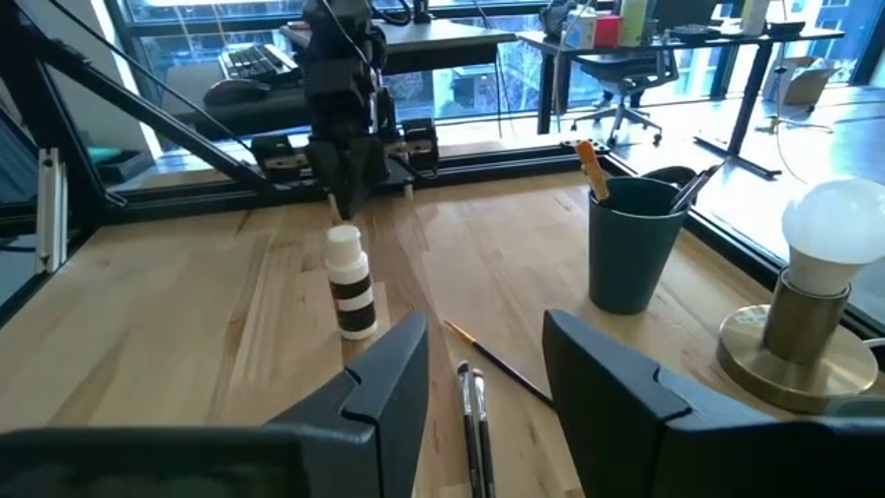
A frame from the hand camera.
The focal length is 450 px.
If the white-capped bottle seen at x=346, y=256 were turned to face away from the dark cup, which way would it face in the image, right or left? left
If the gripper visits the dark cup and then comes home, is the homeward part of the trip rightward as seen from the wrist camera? no
